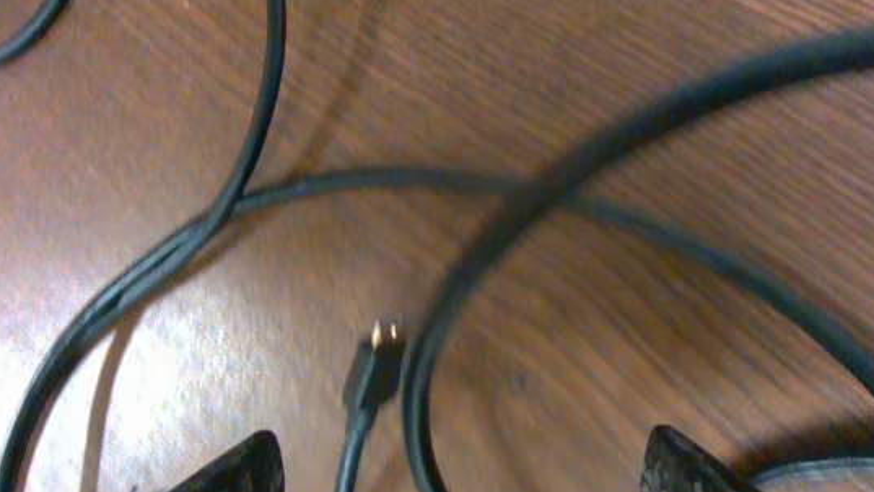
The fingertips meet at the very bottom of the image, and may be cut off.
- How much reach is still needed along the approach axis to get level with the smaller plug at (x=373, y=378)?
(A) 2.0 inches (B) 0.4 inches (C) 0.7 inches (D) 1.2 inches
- A
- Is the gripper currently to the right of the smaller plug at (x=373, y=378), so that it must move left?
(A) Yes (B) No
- A
